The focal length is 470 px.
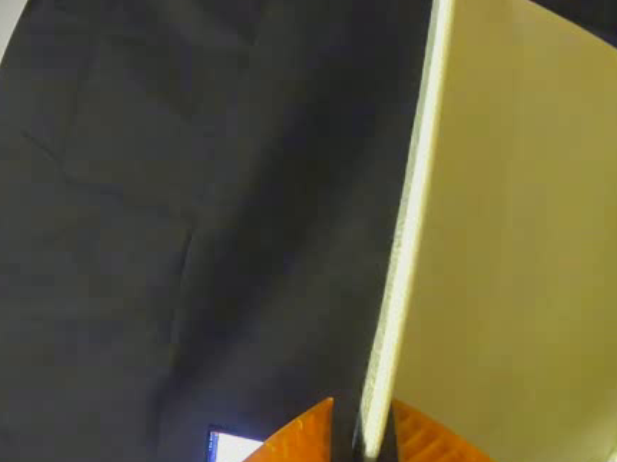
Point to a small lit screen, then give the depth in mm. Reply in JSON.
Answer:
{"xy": [229, 452], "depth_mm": 819}

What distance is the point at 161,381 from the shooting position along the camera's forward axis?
93.1 centimetres

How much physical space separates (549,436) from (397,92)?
745 mm

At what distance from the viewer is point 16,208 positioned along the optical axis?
960 millimetres

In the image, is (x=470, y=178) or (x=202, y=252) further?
(x=202, y=252)

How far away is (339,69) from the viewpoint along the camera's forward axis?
825 mm

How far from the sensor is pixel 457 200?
158 millimetres

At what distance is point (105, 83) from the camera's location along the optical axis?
90.6 centimetres

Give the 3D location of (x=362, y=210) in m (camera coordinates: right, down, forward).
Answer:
(0.097, -0.041, 0.838)

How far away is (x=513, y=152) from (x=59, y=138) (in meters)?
1.021

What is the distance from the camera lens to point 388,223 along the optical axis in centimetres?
83.1

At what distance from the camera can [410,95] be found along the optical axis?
80.4cm

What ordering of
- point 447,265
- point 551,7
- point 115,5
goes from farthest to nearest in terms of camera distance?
1. point 115,5
2. point 551,7
3. point 447,265

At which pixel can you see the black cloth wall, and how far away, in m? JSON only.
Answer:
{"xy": [181, 166], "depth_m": 0.892}

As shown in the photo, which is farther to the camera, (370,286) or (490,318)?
(370,286)

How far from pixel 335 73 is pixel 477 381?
77.4 cm

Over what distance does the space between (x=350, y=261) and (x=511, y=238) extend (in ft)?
2.246

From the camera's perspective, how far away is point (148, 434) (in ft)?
3.097

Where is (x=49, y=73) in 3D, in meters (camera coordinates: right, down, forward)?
(-0.623, -0.409, 0.928)
